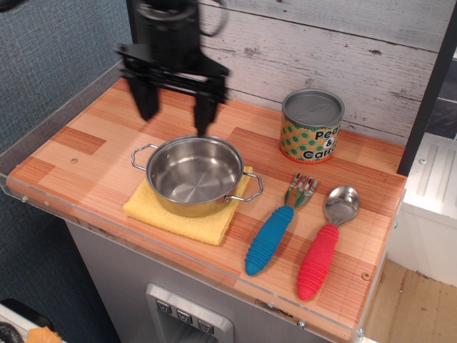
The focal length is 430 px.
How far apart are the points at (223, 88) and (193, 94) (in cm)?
2.5
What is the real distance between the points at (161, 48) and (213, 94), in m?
0.056
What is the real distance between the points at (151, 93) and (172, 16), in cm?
9.7
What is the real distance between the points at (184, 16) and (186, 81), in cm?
6.3
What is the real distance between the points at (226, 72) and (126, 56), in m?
0.090
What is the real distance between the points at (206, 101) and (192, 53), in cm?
4.4
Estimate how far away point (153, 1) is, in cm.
32.0
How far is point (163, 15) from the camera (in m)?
0.324
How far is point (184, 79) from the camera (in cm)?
37.6
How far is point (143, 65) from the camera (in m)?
0.384
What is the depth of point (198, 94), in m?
0.361
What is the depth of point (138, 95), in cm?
38.7
